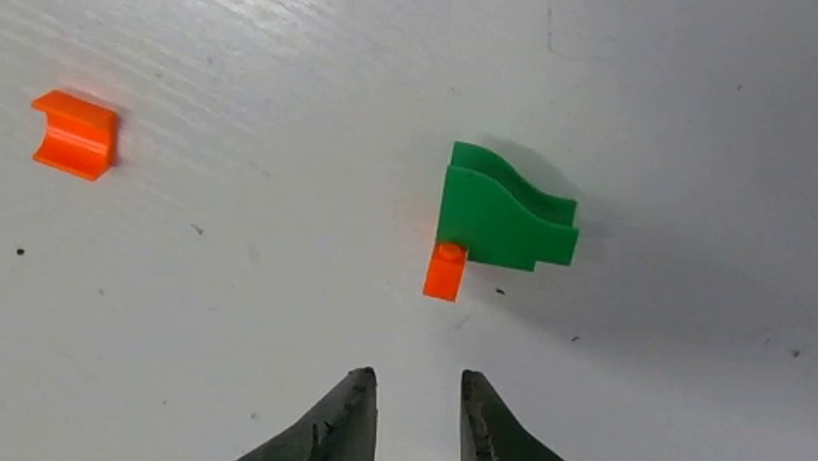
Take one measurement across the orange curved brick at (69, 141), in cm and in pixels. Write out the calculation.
Physical size: about 1.8 cm
Endpoints: (60, 167), (85, 100)
Size in the image = sqrt((85 - 60)^2 + (167 - 100)^2) = 72 px
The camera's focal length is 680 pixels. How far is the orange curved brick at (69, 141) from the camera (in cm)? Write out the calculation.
Distance from the camera = focal length * physical size / size in the image = 680 * 1.8 / 72 = 17.0 cm
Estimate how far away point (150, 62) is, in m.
0.157
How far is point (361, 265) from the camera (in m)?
0.181
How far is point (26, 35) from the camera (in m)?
0.156
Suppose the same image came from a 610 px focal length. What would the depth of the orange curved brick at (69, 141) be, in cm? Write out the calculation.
Distance from the camera = focal length * physical size / size in the image = 610 * 1.8 / 72 = 15.2 cm
